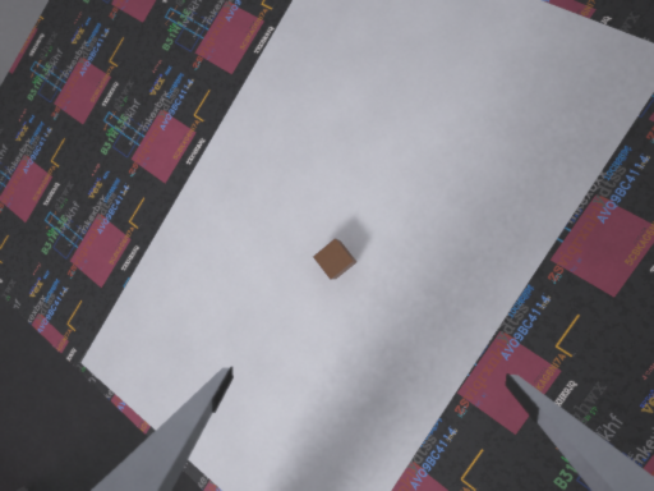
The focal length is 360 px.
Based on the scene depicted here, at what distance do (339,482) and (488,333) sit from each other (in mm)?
242

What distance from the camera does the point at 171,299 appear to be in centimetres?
48.5

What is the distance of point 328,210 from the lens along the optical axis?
0.445 m

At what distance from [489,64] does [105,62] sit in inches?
21.13

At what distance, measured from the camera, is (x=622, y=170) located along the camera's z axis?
1.235 ft

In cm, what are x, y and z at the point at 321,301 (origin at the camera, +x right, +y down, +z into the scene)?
(-0.7, 6.7, 43.8)

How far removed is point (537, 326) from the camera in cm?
38.4

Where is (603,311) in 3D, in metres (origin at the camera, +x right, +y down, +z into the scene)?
(0.283, 0.067, 0.371)

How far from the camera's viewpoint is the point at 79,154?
1.767 feet

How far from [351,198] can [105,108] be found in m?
0.397

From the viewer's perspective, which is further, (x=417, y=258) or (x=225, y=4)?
(x=225, y=4)

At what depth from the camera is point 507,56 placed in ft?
1.347

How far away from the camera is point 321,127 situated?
45.5cm

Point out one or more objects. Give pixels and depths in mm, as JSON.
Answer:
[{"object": "cube", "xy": [335, 258], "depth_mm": 404}]

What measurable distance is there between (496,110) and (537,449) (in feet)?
1.200

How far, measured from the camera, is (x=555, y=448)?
0.371 m

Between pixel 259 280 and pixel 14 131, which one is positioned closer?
pixel 259 280
